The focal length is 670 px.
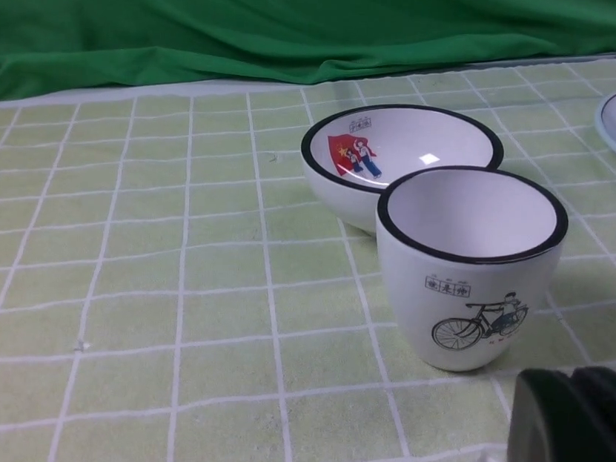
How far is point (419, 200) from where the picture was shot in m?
0.31

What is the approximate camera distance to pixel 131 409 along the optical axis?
296 mm

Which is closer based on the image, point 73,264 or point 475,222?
point 475,222

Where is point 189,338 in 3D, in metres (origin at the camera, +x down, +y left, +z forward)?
(0.054, 0.059, 0.333)

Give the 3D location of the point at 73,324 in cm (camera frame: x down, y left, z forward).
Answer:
(4.8, 12.0, 34.3)

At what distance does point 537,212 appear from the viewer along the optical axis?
0.935 ft

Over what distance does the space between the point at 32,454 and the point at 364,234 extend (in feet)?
0.70

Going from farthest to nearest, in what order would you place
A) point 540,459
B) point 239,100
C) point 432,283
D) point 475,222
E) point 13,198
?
point 239,100 > point 13,198 > point 475,222 > point 432,283 > point 540,459

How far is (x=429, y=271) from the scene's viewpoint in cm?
26.0

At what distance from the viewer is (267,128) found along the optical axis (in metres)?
0.52

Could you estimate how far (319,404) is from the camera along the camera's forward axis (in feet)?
0.97

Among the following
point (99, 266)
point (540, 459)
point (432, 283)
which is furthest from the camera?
point (99, 266)

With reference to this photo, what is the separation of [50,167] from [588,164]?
1.233ft

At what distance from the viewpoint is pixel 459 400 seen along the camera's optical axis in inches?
11.58

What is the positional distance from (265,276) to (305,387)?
85 millimetres

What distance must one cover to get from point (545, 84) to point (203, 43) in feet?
0.98

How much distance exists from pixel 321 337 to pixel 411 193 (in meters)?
0.09

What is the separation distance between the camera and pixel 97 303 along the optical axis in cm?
35.7

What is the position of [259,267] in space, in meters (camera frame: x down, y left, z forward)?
(0.021, 0.027, 0.378)

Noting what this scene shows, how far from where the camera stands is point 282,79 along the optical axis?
595mm

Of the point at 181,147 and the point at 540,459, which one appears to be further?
the point at 181,147

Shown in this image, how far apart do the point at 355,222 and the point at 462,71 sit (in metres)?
0.29

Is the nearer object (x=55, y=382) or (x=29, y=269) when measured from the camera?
(x=55, y=382)
